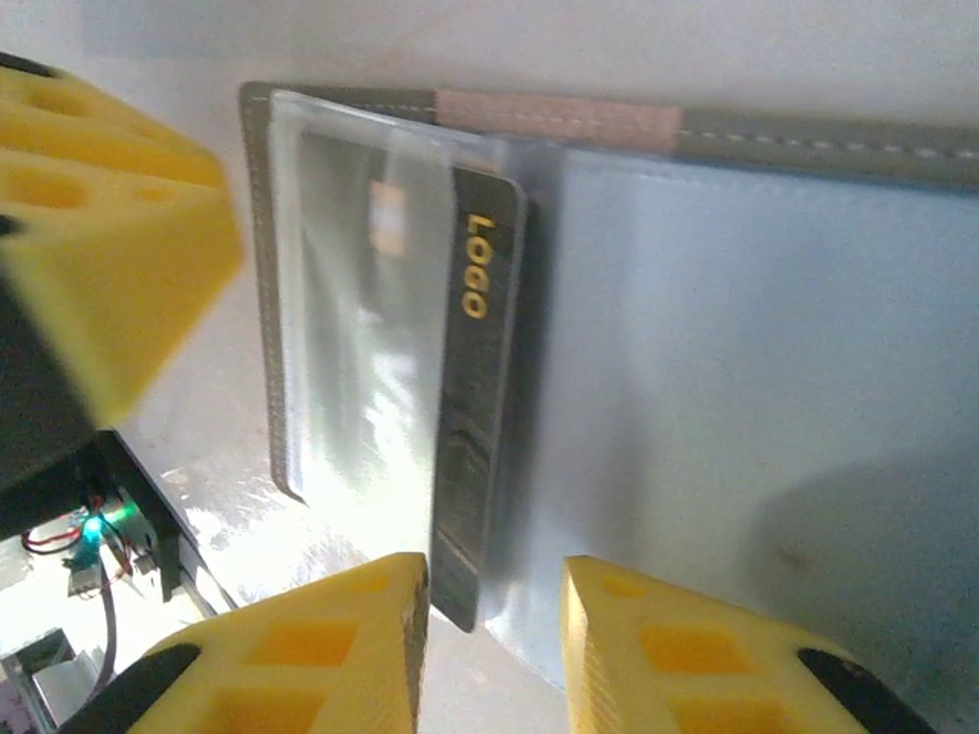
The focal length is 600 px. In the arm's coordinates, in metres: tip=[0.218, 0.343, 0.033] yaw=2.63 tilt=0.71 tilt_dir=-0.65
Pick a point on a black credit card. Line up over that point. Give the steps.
Black credit card: pixel (482, 398)
Spot straight below the gripper: (566, 524)
Gap right in the picture ≈ -0.014 m
Gap up in the picture ≈ 0.023 m
Picture right, in the arm's axes = (cos(yaw), sin(yaw)) = (cos(2.63), sin(2.63)) = (-0.872, 0.490)
Picture up, in the arm's axes = (-sin(yaw), cos(yaw)) = (-0.490, -0.872)
Move = gap right · picture right + gap up · picture up = -0.014 · (-0.872, 0.490) + 0.023 · (-0.490, -0.872) = (0.001, -0.027) m
Goal = tip + move = (0.218, 0.343) + (0.001, -0.027) = (0.219, 0.316) m
Length of the move = √(0.001² + (-0.027)²) = 0.027 m
Lined up already (within 0.02 m)? 0.027 ≥ 0.02, so no
